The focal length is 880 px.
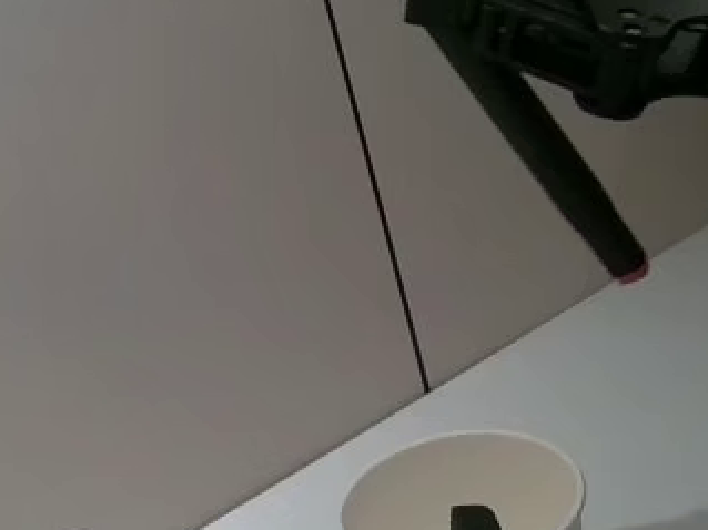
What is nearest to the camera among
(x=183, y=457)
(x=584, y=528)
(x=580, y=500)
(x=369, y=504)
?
(x=580, y=500)

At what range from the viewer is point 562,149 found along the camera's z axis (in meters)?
0.307

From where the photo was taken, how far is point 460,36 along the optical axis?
28.3cm

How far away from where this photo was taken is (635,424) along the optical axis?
0.549m

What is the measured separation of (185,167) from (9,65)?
0.116 m

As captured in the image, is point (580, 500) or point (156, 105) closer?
point (580, 500)

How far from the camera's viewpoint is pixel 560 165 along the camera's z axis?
1.011 ft

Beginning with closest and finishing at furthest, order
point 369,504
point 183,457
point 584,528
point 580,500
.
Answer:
point 580,500 → point 369,504 → point 584,528 → point 183,457

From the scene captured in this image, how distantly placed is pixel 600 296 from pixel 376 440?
238 mm

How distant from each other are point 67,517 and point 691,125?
1.926 feet

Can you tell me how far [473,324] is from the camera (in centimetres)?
66.1

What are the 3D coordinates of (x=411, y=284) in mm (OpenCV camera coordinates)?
(38, 14, 620)

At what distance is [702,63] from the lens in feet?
0.846

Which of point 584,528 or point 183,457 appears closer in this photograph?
point 584,528

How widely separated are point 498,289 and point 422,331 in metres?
0.075

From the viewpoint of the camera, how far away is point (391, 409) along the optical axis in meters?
0.623

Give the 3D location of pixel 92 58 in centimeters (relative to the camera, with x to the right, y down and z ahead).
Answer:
(-14.3, -11.3, 46.3)

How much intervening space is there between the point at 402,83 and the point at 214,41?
0.470 feet

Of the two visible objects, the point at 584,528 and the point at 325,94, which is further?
the point at 325,94

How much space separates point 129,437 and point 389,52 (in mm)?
299

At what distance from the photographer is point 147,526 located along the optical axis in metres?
0.515

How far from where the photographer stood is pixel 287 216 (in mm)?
552

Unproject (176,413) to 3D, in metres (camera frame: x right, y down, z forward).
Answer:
(-0.107, 0.090, 0.519)
